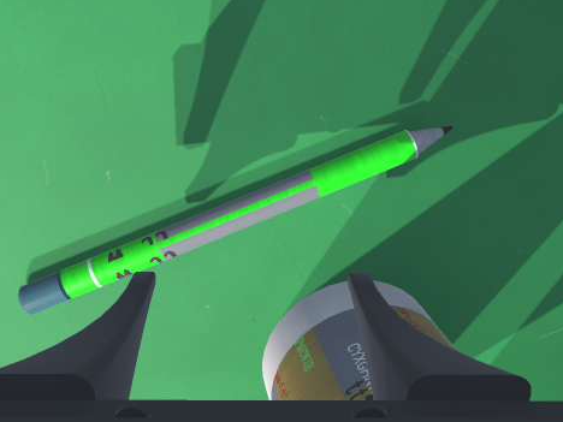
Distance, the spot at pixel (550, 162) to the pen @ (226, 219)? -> 10.2 centimeters
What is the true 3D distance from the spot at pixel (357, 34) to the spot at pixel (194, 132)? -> 5.1 centimeters
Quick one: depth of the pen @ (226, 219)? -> 15.9 centimeters
